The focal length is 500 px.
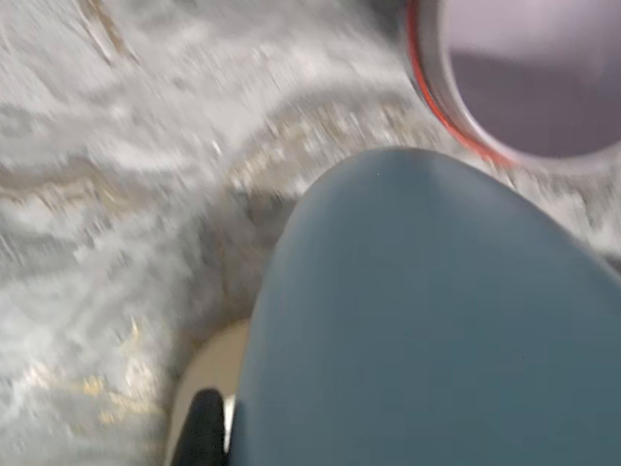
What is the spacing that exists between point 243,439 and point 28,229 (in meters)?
0.20

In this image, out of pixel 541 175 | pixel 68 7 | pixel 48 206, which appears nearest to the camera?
pixel 68 7

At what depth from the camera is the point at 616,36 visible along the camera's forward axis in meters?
0.23

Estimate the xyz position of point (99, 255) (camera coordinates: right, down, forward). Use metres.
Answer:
(-0.109, 0.010, 0.251)

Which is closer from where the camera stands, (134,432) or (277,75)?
(277,75)

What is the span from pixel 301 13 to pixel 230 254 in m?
0.12

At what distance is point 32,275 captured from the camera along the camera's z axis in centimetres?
24.5

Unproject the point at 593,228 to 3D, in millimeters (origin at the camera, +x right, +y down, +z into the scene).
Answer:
(163, -6, 319)

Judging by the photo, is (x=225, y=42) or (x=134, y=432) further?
(x=134, y=432)

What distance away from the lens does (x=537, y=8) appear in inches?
9.54

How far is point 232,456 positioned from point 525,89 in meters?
0.22

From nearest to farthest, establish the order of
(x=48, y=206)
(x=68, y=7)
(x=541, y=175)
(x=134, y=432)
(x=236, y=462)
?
(x=236, y=462)
(x=68, y=7)
(x=48, y=206)
(x=134, y=432)
(x=541, y=175)

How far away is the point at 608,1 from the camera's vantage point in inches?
8.89

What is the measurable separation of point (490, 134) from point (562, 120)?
0.05m

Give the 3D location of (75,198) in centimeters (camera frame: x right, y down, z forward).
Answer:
(-11.9, -1.6, 24.1)

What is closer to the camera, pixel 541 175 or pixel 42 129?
pixel 42 129

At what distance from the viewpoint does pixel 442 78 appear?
0.626 feet

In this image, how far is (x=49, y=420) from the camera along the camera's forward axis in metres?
0.27

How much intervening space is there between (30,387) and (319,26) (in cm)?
23.0

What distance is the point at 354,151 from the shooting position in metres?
0.27

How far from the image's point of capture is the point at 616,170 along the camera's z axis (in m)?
0.31

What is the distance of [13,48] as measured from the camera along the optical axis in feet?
0.71

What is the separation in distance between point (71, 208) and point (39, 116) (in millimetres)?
45
